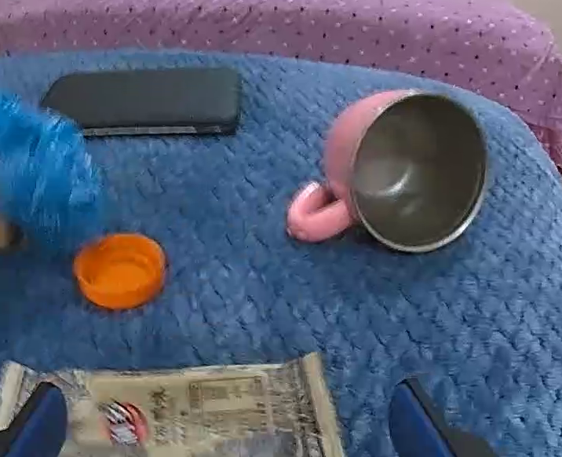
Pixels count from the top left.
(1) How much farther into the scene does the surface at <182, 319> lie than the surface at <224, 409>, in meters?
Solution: 0.037m
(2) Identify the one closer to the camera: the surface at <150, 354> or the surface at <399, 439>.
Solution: The surface at <399, 439>
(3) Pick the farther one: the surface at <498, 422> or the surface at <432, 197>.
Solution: The surface at <432, 197>
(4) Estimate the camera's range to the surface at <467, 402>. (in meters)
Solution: 0.172m
